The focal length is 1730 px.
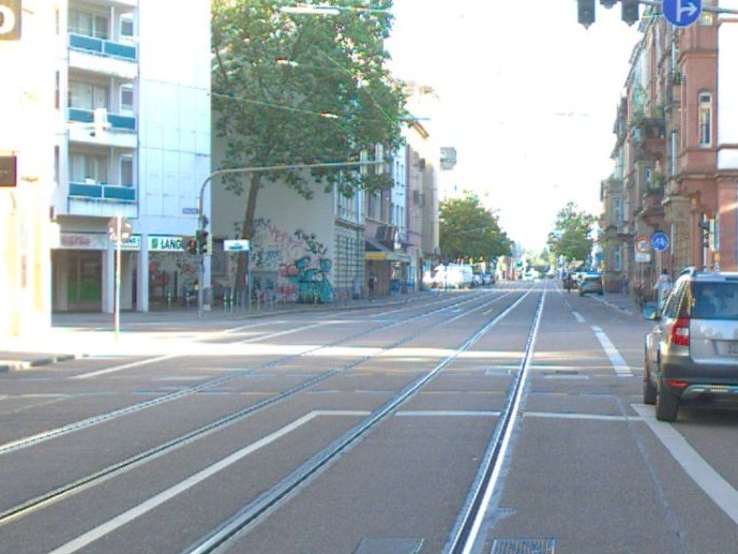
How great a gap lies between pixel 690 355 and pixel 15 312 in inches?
940

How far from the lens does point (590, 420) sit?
1877 centimetres

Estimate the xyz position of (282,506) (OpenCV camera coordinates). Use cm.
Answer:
(-54, 138, 1117)

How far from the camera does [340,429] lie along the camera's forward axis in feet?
56.0

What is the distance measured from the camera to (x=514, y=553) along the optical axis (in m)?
9.35

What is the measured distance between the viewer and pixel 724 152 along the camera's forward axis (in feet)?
188

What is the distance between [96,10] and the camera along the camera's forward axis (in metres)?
73.2

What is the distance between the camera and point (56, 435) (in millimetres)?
16495

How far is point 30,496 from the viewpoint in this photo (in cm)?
1164

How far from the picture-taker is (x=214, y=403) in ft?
69.0

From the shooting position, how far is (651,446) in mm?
15943

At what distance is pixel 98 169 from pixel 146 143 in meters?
2.89

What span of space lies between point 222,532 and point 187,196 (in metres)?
69.1

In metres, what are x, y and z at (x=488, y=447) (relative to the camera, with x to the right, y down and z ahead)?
(1.07, 1.45, 15.46)

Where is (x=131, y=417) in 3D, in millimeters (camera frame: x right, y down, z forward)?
(-2435, 1398, 18532)
